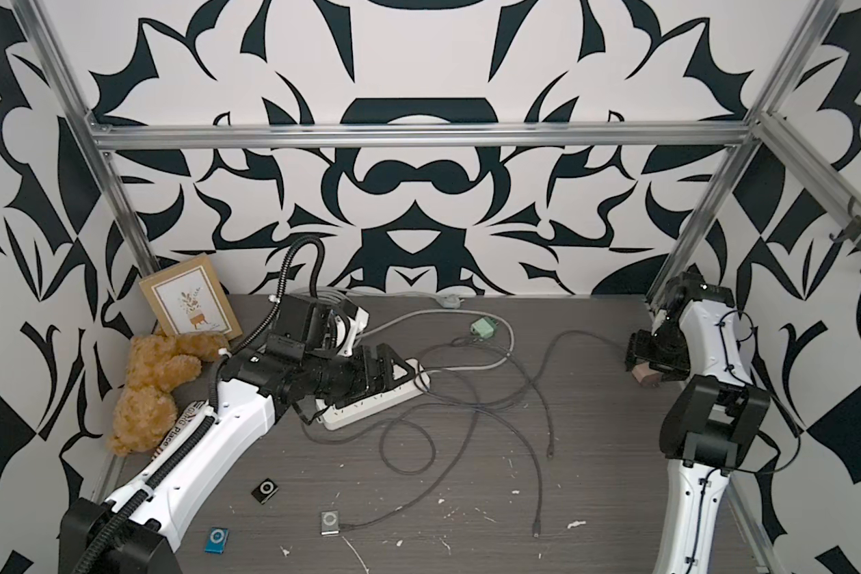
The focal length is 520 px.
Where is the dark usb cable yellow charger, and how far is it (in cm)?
(481, 408), 103.0 cm
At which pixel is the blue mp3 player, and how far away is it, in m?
(217, 538), 0.865 m
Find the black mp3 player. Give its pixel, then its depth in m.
(266, 489), 0.921 m
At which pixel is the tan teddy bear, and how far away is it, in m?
(159, 364), 0.990 m
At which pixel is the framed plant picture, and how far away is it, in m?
(187, 297), 1.070 m
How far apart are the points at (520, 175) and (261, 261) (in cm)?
59.2
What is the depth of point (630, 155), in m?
0.99
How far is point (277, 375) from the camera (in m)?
0.57
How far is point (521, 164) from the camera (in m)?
1.00
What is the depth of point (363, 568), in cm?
84.7
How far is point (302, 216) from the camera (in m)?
1.09
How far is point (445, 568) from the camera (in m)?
0.85
